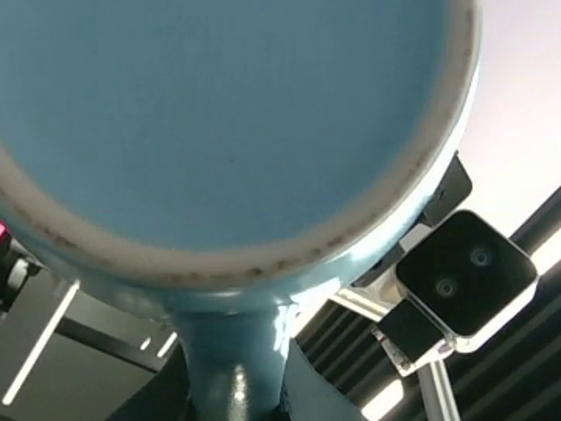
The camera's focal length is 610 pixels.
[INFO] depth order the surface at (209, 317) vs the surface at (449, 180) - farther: the surface at (449, 180)
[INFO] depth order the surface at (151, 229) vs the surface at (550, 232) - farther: the surface at (550, 232)
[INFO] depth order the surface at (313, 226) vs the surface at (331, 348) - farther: the surface at (331, 348)
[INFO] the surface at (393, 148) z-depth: 2.5 in
